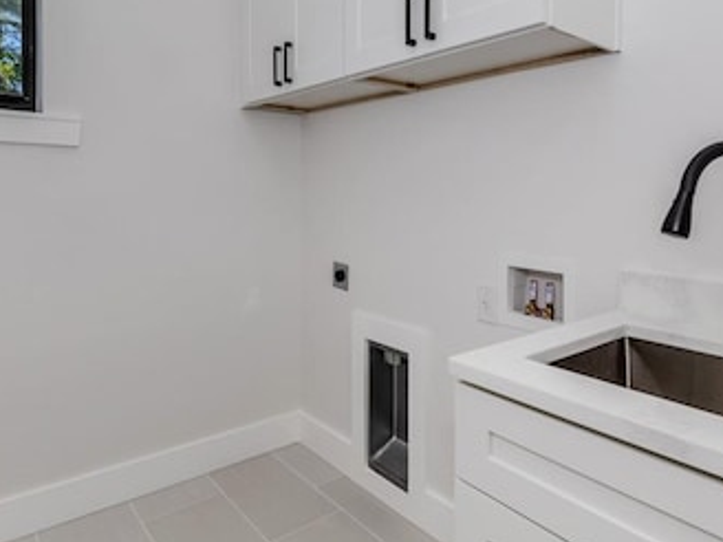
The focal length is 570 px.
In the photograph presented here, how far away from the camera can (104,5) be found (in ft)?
6.60

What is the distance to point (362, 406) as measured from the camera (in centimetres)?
228

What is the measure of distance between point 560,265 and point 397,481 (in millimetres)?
1072

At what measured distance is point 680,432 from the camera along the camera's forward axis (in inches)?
29.3

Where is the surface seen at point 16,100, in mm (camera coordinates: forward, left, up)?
(1942, 1141, 584)

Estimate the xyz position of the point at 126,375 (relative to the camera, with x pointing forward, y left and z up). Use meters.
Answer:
(2.26, 0.85, -0.37)

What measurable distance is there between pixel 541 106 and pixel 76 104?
1.57 meters

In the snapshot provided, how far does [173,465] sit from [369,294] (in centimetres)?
101

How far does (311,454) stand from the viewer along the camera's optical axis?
8.50 ft

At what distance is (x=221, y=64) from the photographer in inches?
89.7

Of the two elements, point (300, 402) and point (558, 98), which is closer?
point (558, 98)

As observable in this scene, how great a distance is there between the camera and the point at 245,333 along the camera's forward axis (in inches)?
99.6

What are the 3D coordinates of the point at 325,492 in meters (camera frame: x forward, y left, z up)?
(2.28, 0.12, -0.81)

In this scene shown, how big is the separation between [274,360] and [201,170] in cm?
89

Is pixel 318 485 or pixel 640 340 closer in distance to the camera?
pixel 640 340

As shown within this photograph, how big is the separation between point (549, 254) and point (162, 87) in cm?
157

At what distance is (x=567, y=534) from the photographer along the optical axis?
2.99 feet

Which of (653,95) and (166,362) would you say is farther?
(166,362)

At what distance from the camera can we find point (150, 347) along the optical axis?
2299 millimetres

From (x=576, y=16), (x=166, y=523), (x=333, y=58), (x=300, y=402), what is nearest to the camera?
(x=576, y=16)

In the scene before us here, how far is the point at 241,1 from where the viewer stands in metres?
2.25

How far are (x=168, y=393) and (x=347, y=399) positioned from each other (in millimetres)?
692

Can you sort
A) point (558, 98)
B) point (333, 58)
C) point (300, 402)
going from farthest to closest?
point (300, 402)
point (333, 58)
point (558, 98)
